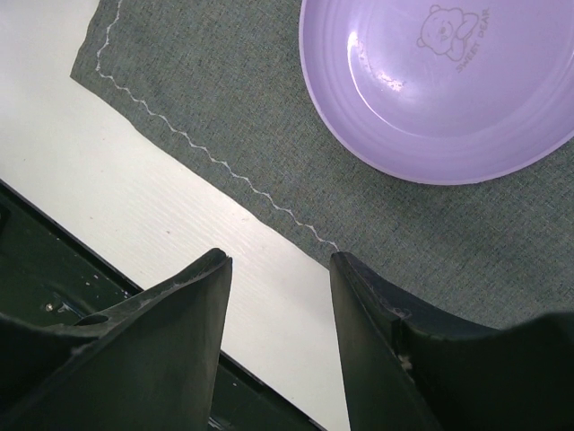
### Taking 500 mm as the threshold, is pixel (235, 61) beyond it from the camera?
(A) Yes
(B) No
B

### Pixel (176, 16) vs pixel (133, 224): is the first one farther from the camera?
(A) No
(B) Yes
A

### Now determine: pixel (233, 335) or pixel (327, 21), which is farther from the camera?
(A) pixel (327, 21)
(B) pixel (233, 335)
B

